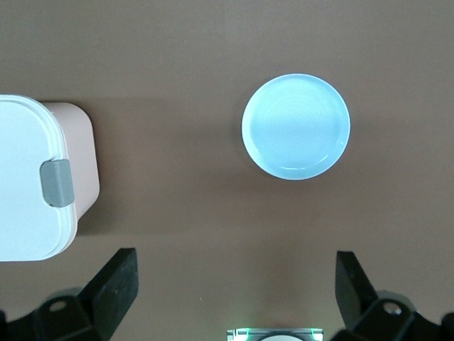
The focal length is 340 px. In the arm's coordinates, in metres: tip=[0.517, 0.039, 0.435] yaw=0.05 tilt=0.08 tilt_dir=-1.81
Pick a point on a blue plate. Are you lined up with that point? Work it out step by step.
Blue plate: at (296, 125)
Where the gripper would land: (258, 122)
Offset right in the image ≈ 0.065 m
Offset up in the image ≈ -0.006 m
Image right, in the arm's axes = (cos(yaw), sin(yaw)) = (cos(0.05), sin(0.05)) = (0.999, 0.050)
Image up, in the arm's axes = (-sin(yaw), cos(yaw)) = (-0.050, 0.999)
Move = offset right × image right + offset up × image up = 0.065 × (0.999, 0.050) + (-0.006) × (-0.050, 0.999) = (0.065, -0.003) m
Target = tip + move = (0.517, 0.039) + (0.065, -0.003) = (0.582, 0.036) m
Distance to move = √(0.065² + (-0.003)²) = 0.065 m
Lined up (within 0.02 m)? 0.065 ≥ 0.02, so no
